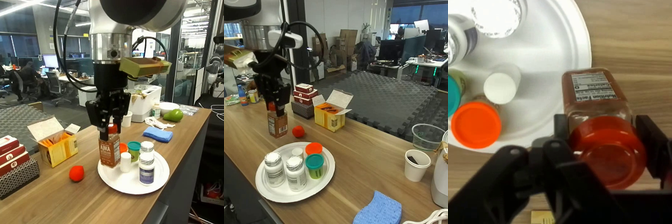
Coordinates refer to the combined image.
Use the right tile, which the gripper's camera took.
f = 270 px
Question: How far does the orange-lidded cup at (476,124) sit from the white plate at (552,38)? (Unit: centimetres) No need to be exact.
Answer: approx. 13 cm

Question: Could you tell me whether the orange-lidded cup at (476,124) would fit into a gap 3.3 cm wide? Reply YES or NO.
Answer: NO

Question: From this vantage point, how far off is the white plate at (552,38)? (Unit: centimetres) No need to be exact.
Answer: approx. 30 cm

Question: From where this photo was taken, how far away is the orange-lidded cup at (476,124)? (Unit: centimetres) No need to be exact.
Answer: approx. 28 cm

